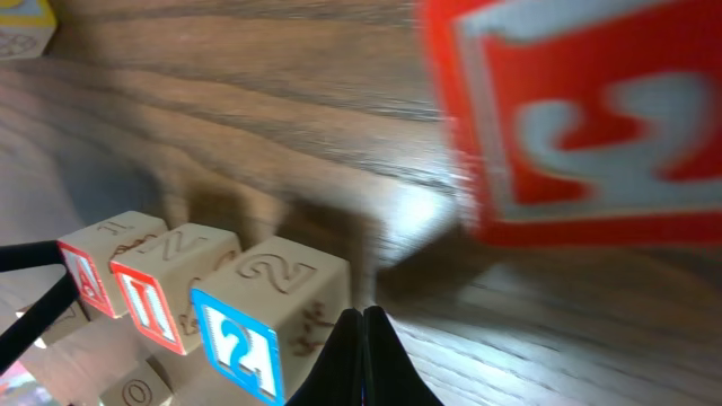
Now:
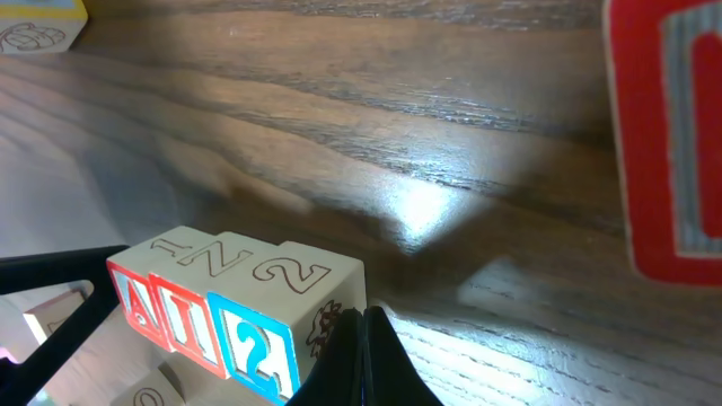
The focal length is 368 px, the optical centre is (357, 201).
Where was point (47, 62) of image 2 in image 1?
[22, 68]
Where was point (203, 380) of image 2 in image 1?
[189, 372]
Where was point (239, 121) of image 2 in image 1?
[196, 119]
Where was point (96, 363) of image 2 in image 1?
[91, 360]
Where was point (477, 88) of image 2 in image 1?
[393, 83]
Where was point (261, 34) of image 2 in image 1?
[208, 37]
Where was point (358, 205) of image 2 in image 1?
[304, 196]
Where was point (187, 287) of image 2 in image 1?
[149, 276]
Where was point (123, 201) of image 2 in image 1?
[101, 199]
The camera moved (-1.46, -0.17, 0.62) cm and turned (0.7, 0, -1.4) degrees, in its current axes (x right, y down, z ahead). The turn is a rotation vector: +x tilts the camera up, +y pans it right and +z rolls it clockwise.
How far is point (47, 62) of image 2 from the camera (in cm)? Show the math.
In image 1: (22, 68)
Lens distortion: small
Without the rotation = (22, 68) rotated by (-0.7, 0, 1.4) degrees = (27, 65)
Disparity in x = 27 - 47 = -20 px
Pixels from centre = 27 - 357 = -330 px
Depth = (focal length × move right - pixels from centre × move ahead) / disparity = (368 × (-1.46) - (-330) × 0.62) / (-20) = (-537.28 - (-204.6)) / (-20) = -332.68 / (-20) = 16.6 cm
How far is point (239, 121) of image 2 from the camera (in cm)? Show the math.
In image 1: (196, 119)
Lens distortion: small
Without the rotation = (196, 119) rotated by (-0.7, 0, 1.4) degrees = (198, 120)
Disparity in x = 198 - 239 = -41 px
Pixels from centre = 198 - 357 = -159 px
Depth = (focal length × move right - pixels from centre × move ahead) / disparity = (368 × (-1.46) - (-159) × 0.62) / (-41) = (-537.28 - (-98.58)) / (-41) = -438.7 / (-41) = 10.7 cm
